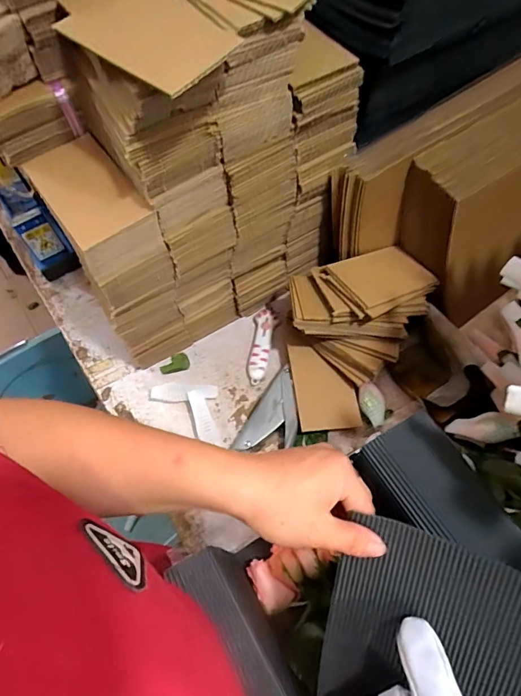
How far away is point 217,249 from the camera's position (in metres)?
0.508

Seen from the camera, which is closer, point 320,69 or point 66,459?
point 66,459

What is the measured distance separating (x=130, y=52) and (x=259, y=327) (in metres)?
0.355

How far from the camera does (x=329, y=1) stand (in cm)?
41.2

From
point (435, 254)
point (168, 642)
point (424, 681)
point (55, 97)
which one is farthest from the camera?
point (435, 254)

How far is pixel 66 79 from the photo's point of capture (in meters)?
0.433

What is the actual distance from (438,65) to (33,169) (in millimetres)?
471

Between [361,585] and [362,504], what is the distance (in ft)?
0.209

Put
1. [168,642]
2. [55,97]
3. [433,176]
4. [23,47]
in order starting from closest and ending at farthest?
[168,642] < [23,47] < [55,97] < [433,176]

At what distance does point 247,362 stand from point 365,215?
249 millimetres

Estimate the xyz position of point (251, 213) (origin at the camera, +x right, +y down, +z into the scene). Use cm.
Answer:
(-1.0, -15.4, 49.1)

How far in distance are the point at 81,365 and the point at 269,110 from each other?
1.395ft

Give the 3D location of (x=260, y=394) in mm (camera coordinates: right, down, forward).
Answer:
(0, 64, 594)

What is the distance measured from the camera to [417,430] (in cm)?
36.1

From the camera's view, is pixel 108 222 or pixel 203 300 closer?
pixel 108 222

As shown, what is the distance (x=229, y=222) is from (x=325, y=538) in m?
0.343

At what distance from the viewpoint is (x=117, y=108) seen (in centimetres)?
38.0

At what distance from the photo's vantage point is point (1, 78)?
0.397 meters

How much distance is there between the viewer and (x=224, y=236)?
49.6cm

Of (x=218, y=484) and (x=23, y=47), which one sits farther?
(x=23, y=47)

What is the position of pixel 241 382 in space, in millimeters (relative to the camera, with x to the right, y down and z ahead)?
(-27, 49, 602)

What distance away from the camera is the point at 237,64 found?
371 mm

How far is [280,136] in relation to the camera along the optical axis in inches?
17.54
